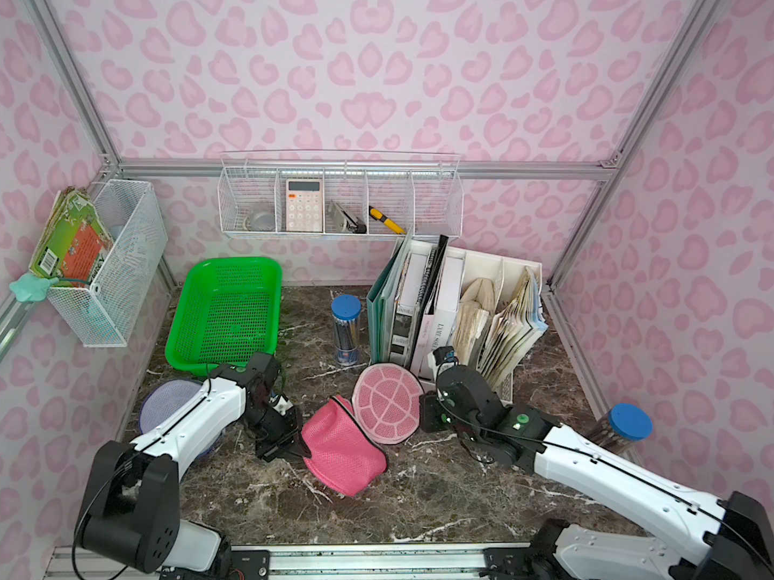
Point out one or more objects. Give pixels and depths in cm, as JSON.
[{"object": "white calculator", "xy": [303, 198], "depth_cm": 96.1}, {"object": "clear tape roll", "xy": [259, 220], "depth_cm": 94.5}, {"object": "blue lid pencil jar", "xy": [346, 309], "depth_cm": 90.7}, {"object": "green folder", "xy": [381, 297], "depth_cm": 76.4}, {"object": "yellow black utility knife", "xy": [374, 212], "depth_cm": 100.4}]
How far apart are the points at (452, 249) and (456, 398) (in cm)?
44.6
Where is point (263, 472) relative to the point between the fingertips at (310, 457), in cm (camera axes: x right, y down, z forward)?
-10.7, 5.7, 7.3
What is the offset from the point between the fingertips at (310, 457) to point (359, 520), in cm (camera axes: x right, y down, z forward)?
9.9, 13.1, 1.4
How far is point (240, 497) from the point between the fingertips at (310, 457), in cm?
18.3
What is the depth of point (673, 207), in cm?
83.8
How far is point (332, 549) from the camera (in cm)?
78.5
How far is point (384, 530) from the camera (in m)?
0.798
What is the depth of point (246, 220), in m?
1.003
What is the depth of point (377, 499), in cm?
83.6
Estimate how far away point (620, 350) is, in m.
1.004
